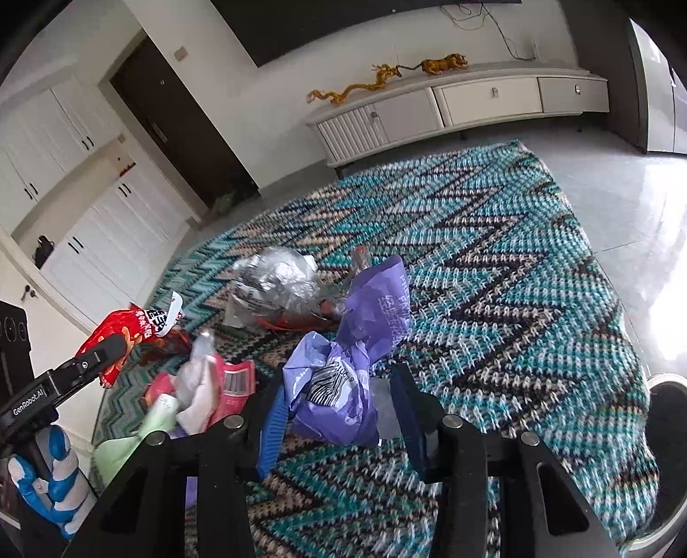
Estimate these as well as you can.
how far is pixel (512, 389) from pixel (149, 151) in real life -> 2902 mm.
Quick one: depth of pixel (149, 151)? -> 1869 mm.
Tell me how far into the scene pixel (296, 520) sits, measured from the camera. -> 102 mm.
in the picture how much farther away pixel (561, 234) is than pixel (434, 408) -> 59 mm.
Tell me how far it is between pixel (296, 520) and pixel (434, 408). -> 105 mm.
From this vantage point, how far off is pixel (290, 147)? -> 1526 mm.
